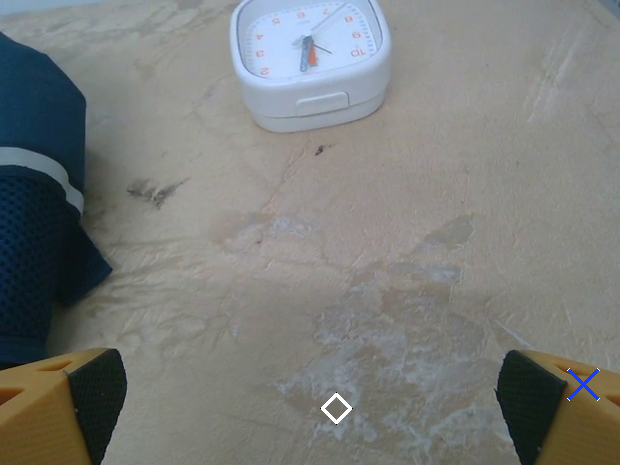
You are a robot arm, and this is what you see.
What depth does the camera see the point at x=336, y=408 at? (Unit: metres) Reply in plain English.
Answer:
0.140 metres.
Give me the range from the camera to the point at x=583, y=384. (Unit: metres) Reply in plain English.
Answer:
The point at x=583, y=384 sits about 0.072 metres away.
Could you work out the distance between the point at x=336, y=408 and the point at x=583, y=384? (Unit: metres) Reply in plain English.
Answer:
Somewhere around 0.088 metres.
